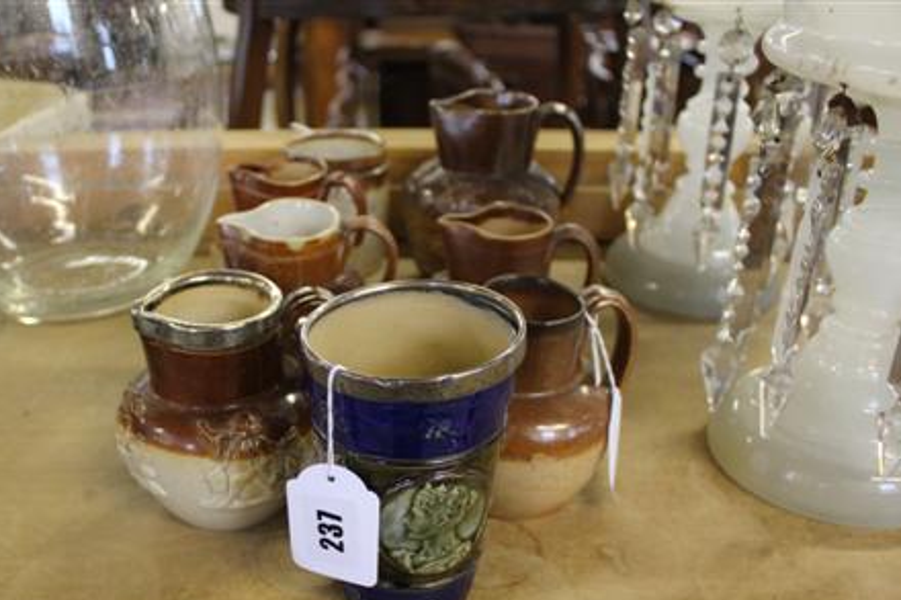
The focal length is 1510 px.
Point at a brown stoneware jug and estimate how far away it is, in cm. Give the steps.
Location: (216, 398)
Edges: (211, 529), (220, 271)
Span in pixels = √((220 - 211)² + (529 - 271)²) = 258 px
Real span ≈ 10.8 cm
Depth = focal length · real span / span in pixels = 1510 · 10.8 / 258 = 63.2 cm
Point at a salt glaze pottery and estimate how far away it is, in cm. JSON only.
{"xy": [416, 429], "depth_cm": 55.1}
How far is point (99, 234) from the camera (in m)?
0.873
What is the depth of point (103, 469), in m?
0.706
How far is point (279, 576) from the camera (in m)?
0.637
